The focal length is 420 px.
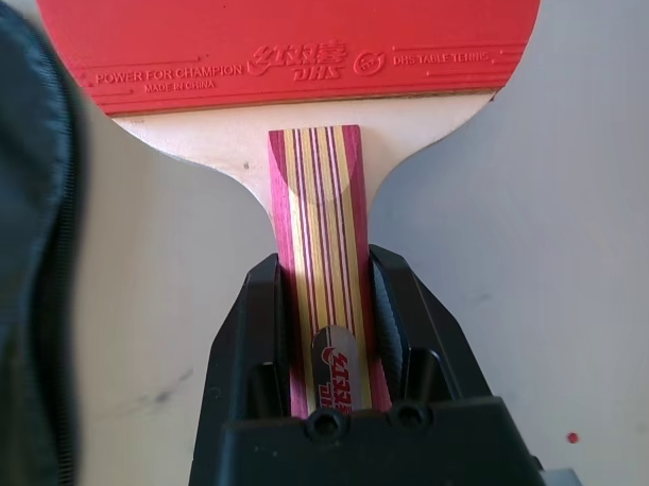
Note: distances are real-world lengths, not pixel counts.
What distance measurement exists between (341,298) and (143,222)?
11.7cm

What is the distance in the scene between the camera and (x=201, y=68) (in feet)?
0.369

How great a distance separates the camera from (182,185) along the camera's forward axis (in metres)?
0.192

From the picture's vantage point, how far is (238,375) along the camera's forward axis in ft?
0.261

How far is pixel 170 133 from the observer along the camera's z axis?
115 millimetres

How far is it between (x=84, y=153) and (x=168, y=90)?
0.107m

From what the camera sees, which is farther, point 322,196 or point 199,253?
point 199,253

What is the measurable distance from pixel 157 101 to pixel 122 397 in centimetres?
12.8

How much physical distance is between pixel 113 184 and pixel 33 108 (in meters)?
0.052

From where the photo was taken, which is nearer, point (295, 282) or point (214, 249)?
point (295, 282)

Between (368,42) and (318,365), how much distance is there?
0.089m

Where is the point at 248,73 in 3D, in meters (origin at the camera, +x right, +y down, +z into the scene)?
(-0.021, -0.046, 0.114)

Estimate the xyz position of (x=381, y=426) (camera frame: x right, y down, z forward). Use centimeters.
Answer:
(0.9, 2.9, 6.5)

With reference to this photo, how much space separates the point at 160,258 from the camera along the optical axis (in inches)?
7.32

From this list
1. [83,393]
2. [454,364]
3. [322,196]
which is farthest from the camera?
[83,393]

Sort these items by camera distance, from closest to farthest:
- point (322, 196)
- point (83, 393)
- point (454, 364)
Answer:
1. point (454, 364)
2. point (322, 196)
3. point (83, 393)

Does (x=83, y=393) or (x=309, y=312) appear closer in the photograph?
(x=309, y=312)

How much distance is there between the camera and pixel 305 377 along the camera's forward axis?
4.47 inches

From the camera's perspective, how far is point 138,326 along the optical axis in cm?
18.1

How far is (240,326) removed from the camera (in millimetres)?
92

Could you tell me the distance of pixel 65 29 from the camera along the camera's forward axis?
0.358ft

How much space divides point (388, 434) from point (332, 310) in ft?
0.165

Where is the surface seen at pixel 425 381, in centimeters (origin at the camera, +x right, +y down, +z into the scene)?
(2.1, 2.9, 8.7)
